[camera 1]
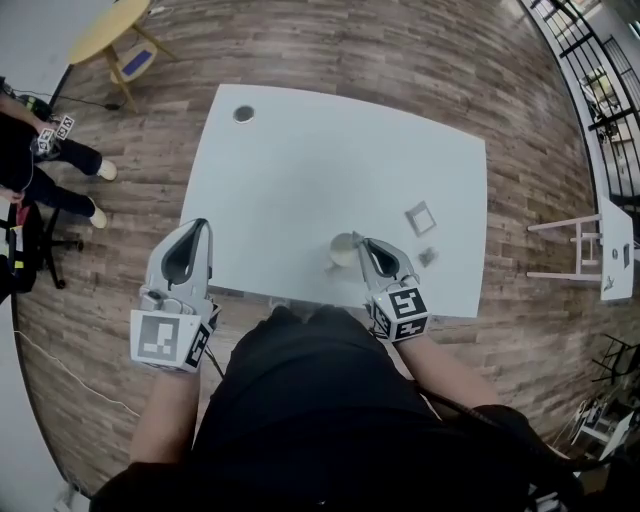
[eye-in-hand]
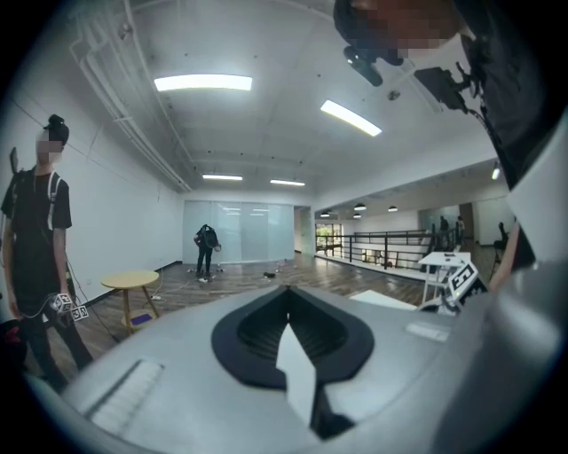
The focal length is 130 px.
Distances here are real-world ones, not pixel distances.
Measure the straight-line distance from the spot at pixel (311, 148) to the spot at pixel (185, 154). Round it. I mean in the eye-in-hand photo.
3.6 metres

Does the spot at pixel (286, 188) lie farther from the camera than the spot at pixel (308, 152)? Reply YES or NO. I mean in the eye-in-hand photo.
YES

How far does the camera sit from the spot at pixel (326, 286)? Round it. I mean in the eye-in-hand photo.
2.4 metres

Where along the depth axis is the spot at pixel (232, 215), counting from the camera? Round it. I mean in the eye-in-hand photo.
4.5 metres

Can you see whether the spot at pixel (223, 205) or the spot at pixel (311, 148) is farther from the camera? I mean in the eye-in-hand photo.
the spot at pixel (223, 205)

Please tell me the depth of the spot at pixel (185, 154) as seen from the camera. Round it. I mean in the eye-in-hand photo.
3.1 metres

